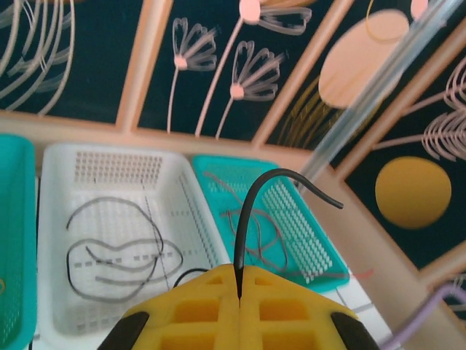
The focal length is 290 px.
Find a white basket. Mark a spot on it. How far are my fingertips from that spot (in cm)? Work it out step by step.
Where the fingertips would meet: at (235, 281), depth ≈ 9.4 cm
White basket: at (117, 167), depth ≈ 57.5 cm
Forward = object depth − fingertip depth = 57.5 − 9.4 = 48.1 cm
Right of the fingertips ≈ -22.9 cm
Down from the fingertips ≈ -5.3 cm
Distance = √(forward² + right² + down²) = √(48.1² + (-22.9)² + (-5.3)²) = 53.5 cm
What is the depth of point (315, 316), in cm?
6.3
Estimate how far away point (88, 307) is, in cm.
42.7
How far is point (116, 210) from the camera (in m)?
0.57
